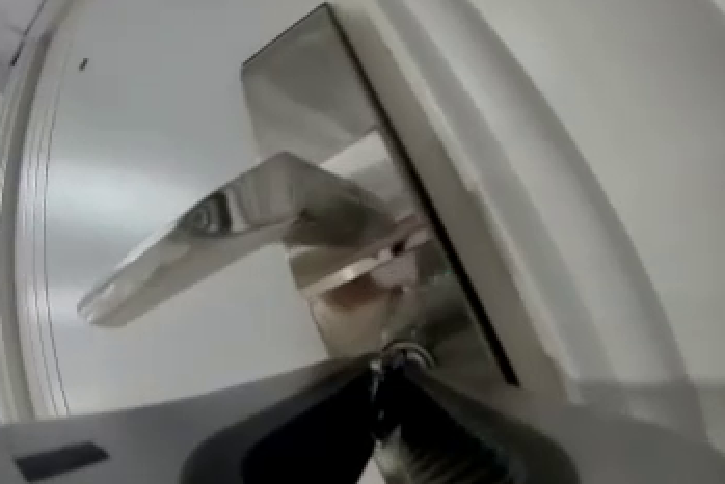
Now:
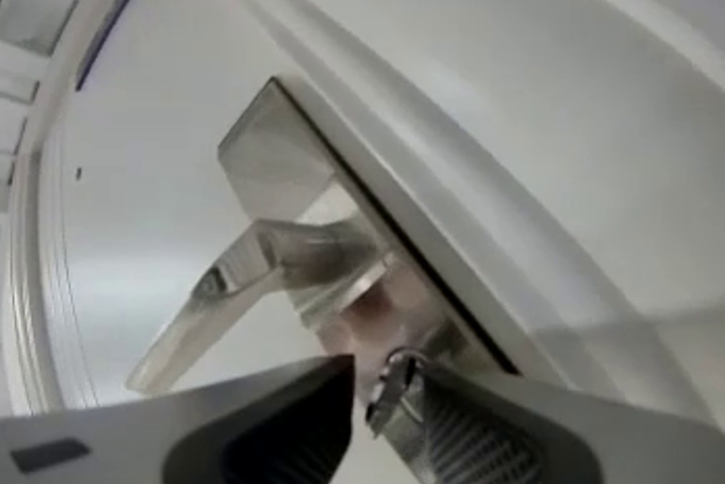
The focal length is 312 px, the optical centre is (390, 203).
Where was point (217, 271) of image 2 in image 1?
[223, 203]
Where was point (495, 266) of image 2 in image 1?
[548, 277]
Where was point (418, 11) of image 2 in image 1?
out of view
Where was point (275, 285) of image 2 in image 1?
[283, 236]
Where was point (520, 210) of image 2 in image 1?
[595, 223]
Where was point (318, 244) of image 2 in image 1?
[345, 200]
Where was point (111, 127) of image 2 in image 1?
[131, 23]
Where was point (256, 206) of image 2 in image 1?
[271, 140]
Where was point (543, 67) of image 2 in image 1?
[662, 78]
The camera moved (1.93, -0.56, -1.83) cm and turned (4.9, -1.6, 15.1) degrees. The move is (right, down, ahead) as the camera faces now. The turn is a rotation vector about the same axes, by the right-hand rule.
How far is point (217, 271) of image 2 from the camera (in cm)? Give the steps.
Same point in image 1: (223, 203)
Lens distortion: too large to triangulate
Depth by eye ≈ 10.8 cm
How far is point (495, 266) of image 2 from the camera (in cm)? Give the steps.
Same point in image 1: (548, 277)
Lens distortion: too large to triangulate
Depth by eye ≈ 10.2 cm
